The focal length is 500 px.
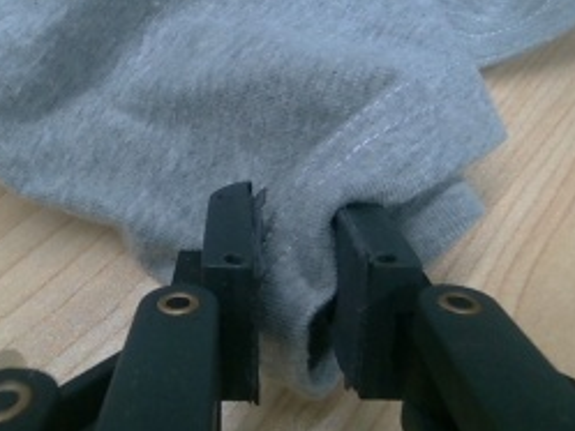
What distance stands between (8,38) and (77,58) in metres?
0.01

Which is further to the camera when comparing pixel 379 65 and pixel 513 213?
pixel 513 213

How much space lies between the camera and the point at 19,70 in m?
0.10

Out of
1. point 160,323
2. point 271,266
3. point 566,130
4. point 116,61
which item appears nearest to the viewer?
point 160,323

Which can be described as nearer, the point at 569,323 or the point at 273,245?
the point at 273,245

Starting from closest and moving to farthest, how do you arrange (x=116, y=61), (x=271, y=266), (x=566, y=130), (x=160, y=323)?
(x=160, y=323) < (x=271, y=266) < (x=116, y=61) < (x=566, y=130)

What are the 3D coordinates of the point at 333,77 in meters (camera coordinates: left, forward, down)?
(-0.009, 0.100, -0.028)

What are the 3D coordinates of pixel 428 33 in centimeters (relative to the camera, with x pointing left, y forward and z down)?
(-3.3, 12.1, -4.3)

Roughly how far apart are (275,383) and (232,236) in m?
0.03

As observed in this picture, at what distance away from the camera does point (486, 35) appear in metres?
0.14

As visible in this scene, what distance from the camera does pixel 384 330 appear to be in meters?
0.08

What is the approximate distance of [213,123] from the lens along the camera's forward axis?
102mm

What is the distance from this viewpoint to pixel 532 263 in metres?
0.12

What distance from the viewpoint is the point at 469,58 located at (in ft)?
0.44

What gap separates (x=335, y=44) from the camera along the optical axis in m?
0.11

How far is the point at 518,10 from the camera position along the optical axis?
0.473 ft

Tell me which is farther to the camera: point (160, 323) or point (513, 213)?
point (513, 213)

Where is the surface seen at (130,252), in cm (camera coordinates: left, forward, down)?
(3.4, 10.5, 0.8)

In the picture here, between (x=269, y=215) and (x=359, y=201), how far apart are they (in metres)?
0.02

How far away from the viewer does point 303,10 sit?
11.9cm

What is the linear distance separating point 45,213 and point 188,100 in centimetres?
4.7

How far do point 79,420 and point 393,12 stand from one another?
0.358ft

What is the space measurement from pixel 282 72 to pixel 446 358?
6.3 centimetres
